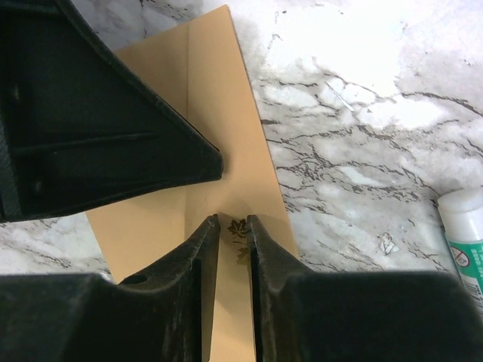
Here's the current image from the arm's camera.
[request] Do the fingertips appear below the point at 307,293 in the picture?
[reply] No.
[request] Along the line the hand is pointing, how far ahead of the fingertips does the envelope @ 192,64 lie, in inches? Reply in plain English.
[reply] The fingertips would come level with the envelope @ 192,64 after a forward move of 2.0 in.
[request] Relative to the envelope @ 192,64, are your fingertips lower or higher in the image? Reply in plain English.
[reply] In the image, the fingertips appear lower than the envelope @ 192,64.
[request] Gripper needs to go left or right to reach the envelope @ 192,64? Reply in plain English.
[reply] Aligning the TCP with the envelope @ 192,64 requires a shift to the left.
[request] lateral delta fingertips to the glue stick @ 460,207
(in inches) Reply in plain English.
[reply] Taken left-right from the claw, the glue stick @ 460,207 is located 3.7 in to the right.
